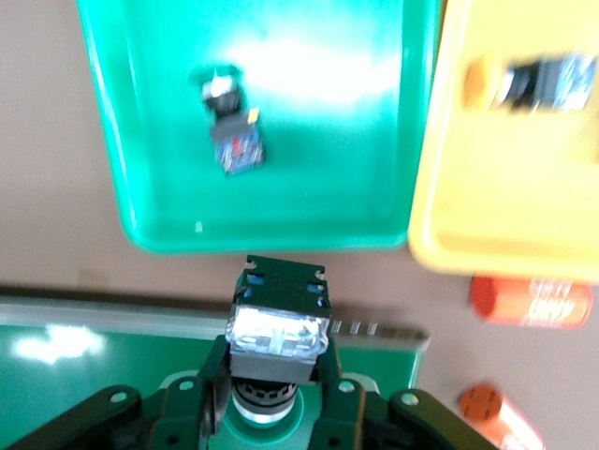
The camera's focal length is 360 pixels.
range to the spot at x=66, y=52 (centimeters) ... 28
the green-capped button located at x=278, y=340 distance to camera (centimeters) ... 14
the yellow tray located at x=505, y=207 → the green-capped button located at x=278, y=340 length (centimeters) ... 27
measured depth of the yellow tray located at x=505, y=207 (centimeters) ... 31
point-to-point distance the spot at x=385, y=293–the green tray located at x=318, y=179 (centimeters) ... 13
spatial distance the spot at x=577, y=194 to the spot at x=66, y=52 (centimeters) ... 44
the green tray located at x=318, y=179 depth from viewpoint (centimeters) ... 31
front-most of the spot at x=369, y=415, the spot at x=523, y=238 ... spot at x=369, y=415
